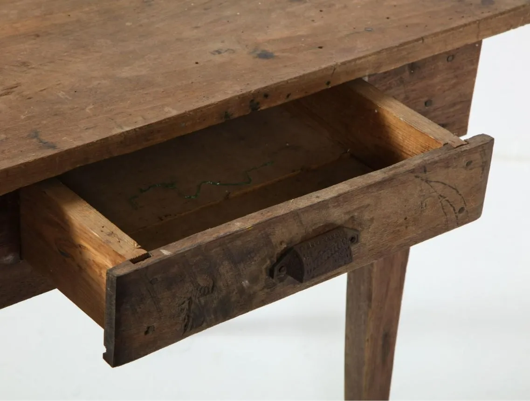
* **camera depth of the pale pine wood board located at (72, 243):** 1.63m
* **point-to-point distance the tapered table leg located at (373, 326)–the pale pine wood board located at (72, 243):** 0.65m
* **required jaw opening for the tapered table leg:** 0.06m
